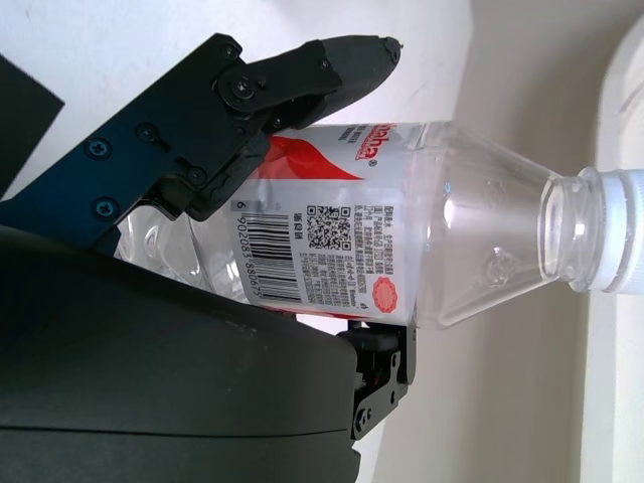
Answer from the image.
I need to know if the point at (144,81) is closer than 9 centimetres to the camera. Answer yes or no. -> no
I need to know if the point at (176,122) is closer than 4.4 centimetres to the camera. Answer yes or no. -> no
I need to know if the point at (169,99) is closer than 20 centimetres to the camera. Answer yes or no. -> yes
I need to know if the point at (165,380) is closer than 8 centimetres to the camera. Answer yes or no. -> yes
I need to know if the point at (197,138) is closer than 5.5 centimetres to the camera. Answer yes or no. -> no
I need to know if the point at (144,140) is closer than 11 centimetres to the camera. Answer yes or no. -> yes
